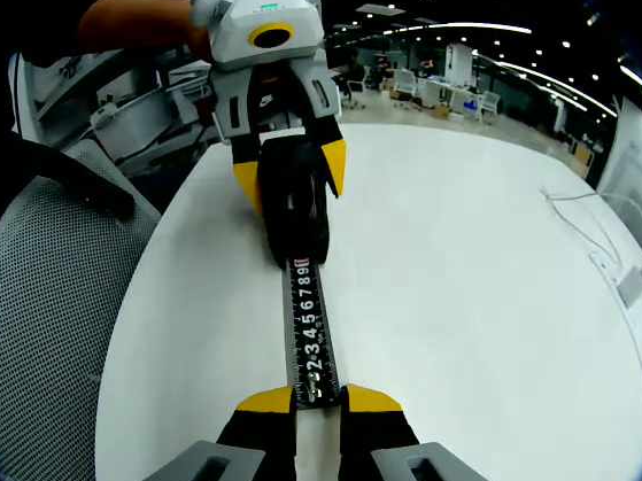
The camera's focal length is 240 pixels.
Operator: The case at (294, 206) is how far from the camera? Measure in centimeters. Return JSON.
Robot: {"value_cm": 15.9}
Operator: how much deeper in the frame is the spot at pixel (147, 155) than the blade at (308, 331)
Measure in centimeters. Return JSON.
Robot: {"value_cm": 71.9}
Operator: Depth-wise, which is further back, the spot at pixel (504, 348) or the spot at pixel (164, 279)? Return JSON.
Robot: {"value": "spot at pixel (164, 279)"}
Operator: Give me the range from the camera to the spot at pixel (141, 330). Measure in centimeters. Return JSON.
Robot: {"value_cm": 14.4}
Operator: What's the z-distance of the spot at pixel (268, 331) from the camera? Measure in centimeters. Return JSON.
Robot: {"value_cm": 14.6}
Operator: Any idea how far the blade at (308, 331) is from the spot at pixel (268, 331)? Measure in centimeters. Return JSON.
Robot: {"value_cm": 3.0}
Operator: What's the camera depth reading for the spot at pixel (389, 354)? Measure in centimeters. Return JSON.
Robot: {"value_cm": 13.1}
